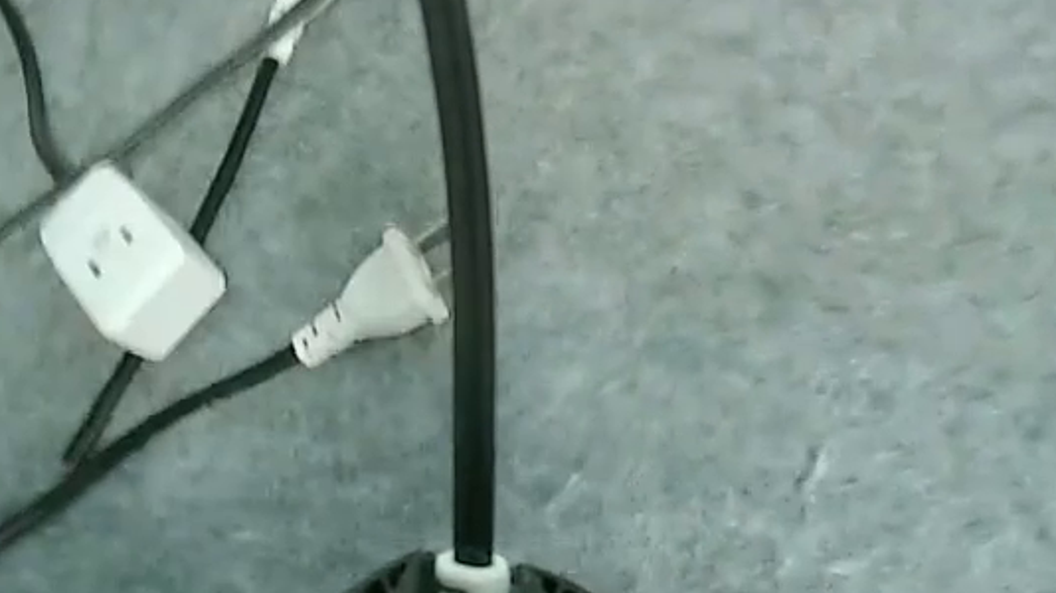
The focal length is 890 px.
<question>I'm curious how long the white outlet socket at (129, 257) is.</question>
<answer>Around 5.2 centimeters.</answer>
